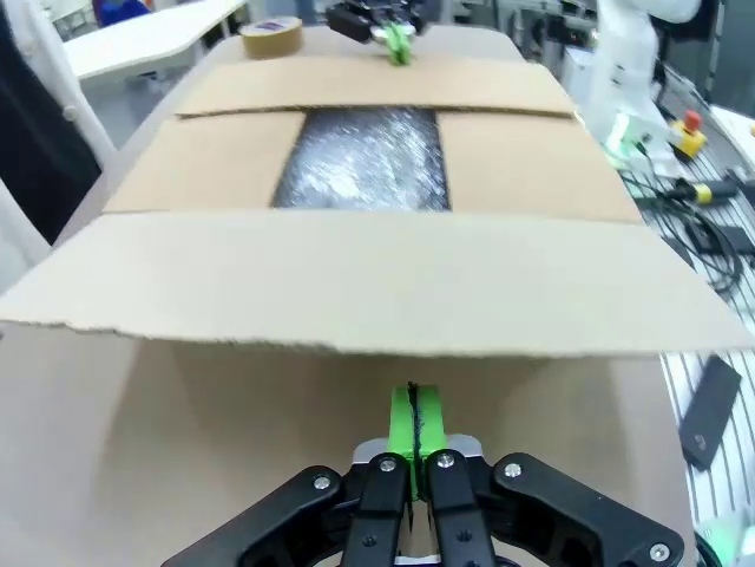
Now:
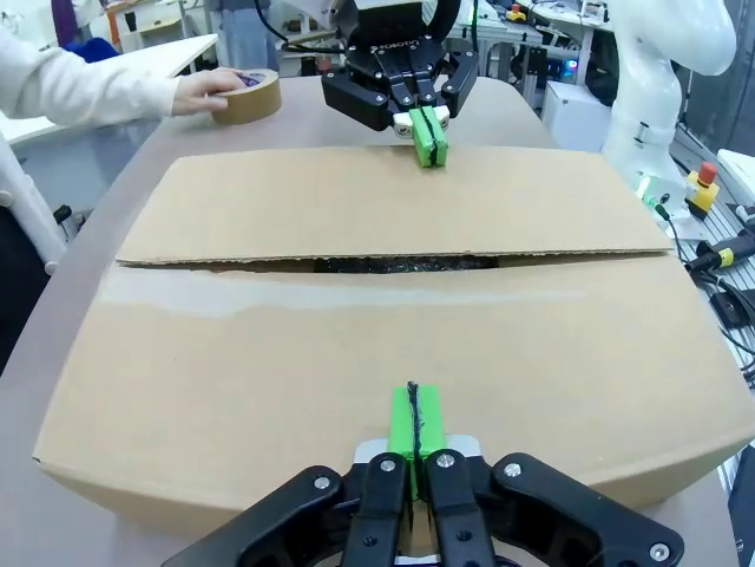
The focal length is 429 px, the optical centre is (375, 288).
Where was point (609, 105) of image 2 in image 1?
hidden
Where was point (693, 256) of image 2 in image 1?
[670, 188]
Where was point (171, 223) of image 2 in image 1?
[213, 96]
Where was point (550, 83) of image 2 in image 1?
[568, 49]
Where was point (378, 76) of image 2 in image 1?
[365, 7]
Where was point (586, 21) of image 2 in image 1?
out of view
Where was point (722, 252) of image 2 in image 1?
[699, 188]
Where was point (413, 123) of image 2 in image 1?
[387, 35]
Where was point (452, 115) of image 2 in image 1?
[418, 33]
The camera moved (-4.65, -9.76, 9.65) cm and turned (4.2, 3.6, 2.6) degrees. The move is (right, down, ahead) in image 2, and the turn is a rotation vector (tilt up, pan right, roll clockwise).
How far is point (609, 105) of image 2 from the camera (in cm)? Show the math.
Same point in image 1: hidden, so can't triangulate
Estimated depth ~ 159.3 cm
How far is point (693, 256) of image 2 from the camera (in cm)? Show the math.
Same point in image 1: (670, 188)
Lens distortion: too large to triangulate
Estimated depth ~ 57.4 cm
